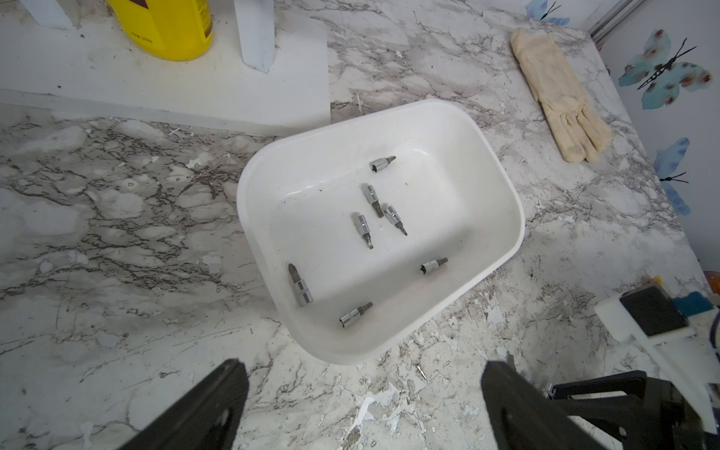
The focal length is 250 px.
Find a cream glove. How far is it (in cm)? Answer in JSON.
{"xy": [561, 98], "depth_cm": 42.6}
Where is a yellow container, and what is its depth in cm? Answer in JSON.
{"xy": [167, 27], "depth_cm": 20.3}
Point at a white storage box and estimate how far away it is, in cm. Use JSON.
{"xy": [249, 186], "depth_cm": 18.0}
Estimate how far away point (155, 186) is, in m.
0.216
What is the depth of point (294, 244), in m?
0.236
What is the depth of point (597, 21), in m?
0.545
